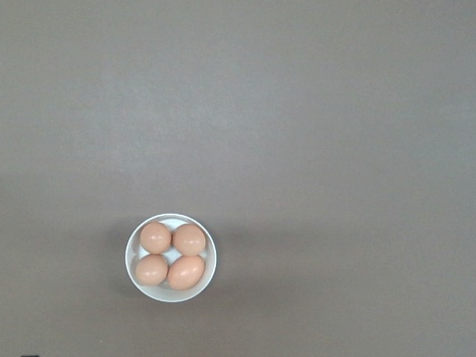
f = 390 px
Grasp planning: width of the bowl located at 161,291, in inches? Something like 4.7 inches.
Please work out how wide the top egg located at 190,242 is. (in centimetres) That'd be about 4.2 centimetres.
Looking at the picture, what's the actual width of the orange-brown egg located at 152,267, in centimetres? Around 4.1 centimetres across.
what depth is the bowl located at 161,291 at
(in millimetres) Maybe 516 millimetres.
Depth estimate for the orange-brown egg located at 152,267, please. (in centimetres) About 49.7 centimetres.
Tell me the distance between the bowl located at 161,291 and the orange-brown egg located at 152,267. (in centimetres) Looks like 4.1 centimetres.
